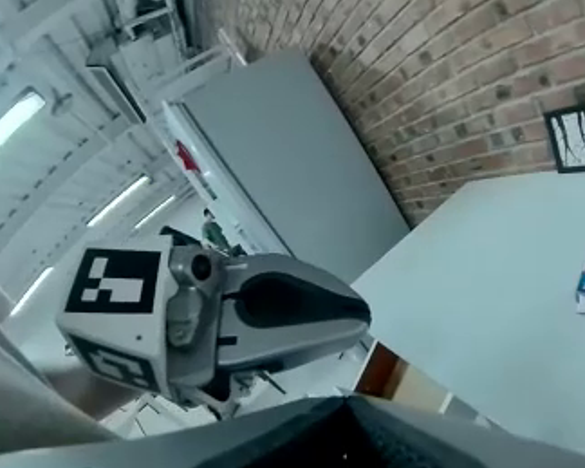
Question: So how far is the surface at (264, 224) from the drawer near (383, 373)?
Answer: 0.626 m

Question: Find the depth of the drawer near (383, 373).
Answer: 0.666 m

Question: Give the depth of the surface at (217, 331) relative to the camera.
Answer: 0.172 m

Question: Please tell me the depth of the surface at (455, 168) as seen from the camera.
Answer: 0.797 m

